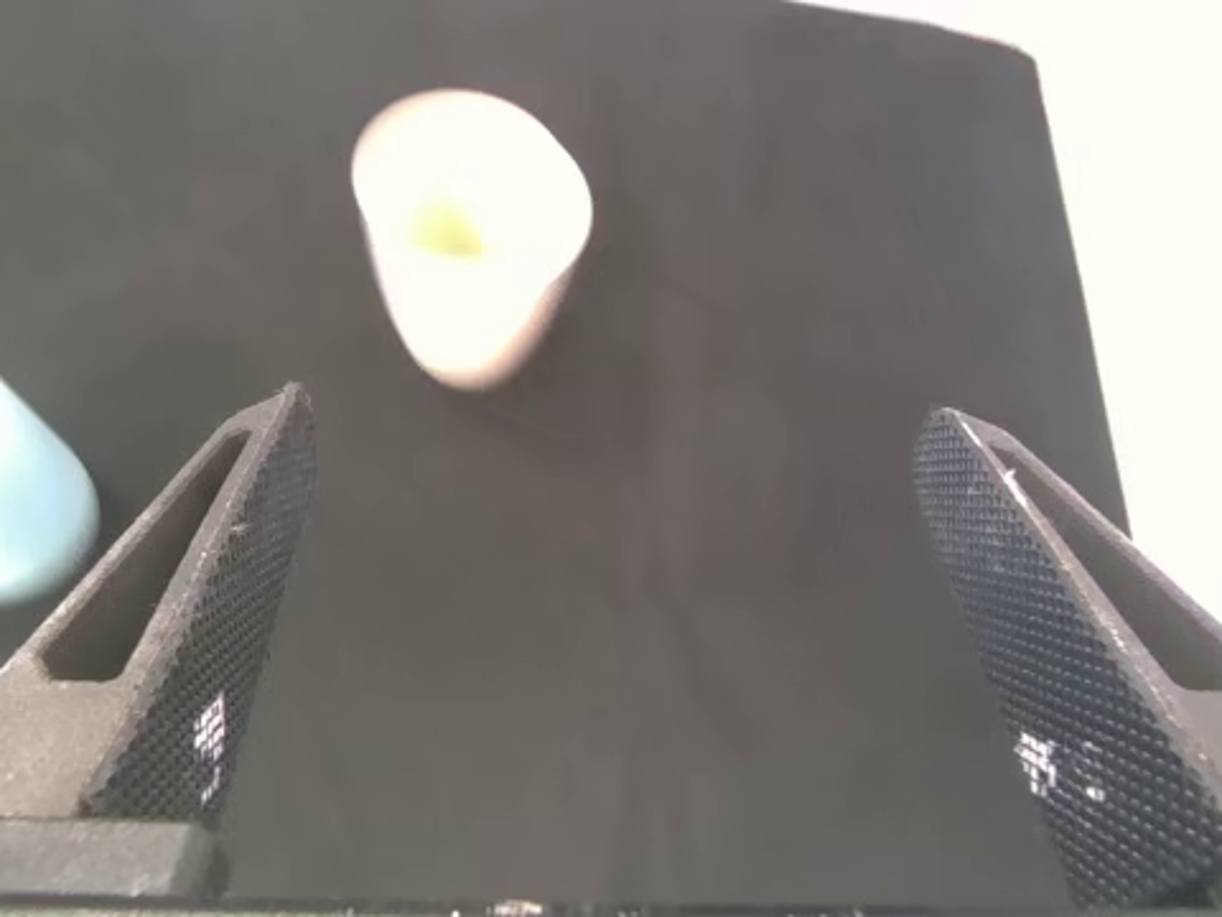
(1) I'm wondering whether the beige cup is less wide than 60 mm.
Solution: nope
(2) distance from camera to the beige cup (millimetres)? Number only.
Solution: 326
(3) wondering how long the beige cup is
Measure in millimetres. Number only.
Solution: 118
